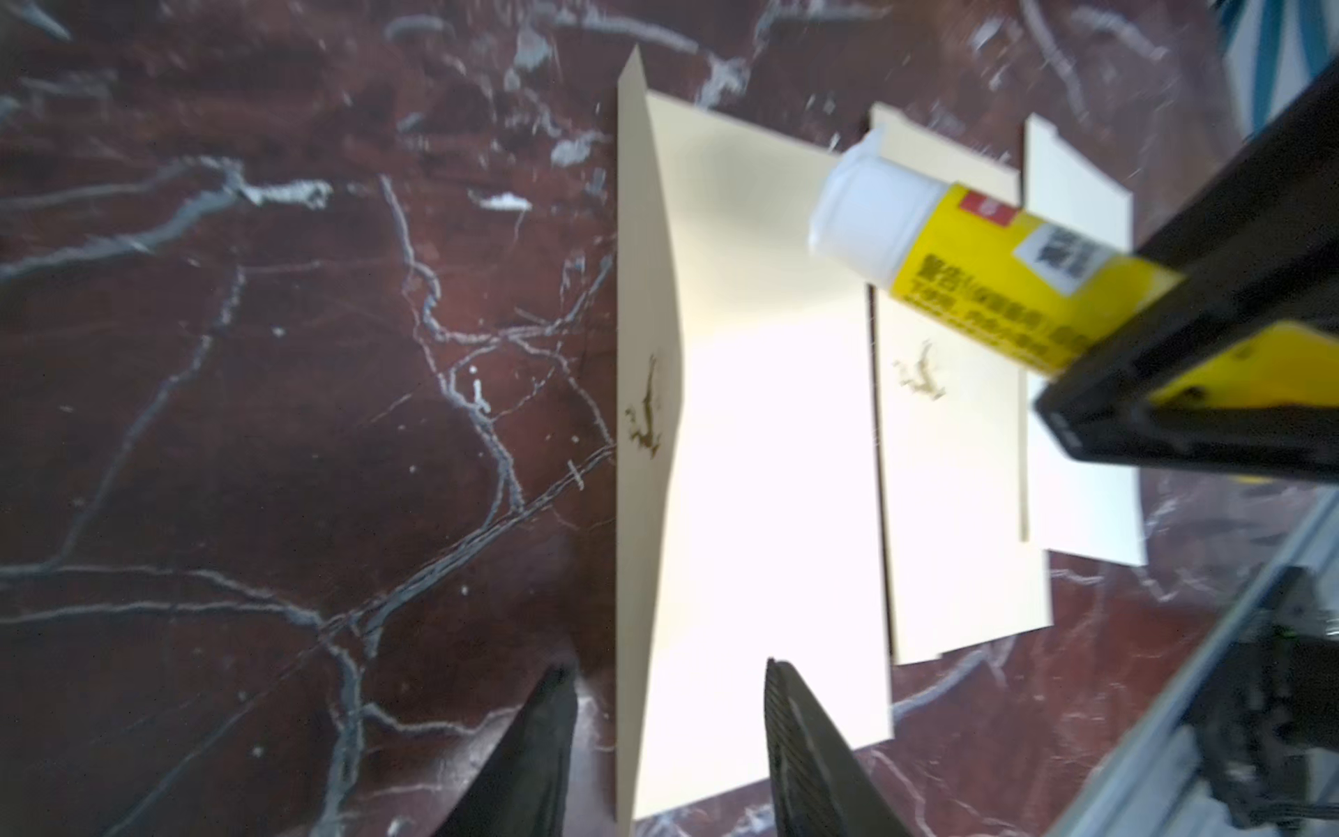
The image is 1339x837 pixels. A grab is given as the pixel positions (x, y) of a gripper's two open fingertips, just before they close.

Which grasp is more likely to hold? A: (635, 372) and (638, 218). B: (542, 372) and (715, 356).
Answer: B

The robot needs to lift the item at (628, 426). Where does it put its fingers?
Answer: [[573, 347], [691, 347]]

